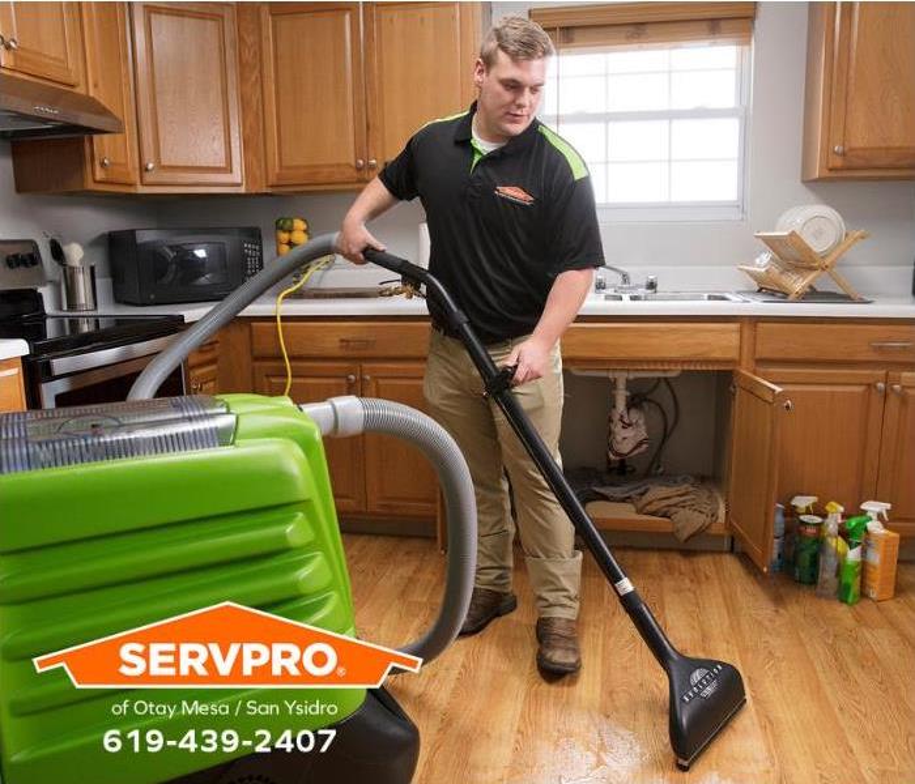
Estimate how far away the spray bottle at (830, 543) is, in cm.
235.7
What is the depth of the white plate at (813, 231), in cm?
270.7
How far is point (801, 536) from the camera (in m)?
2.54
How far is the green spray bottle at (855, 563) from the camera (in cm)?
231.6
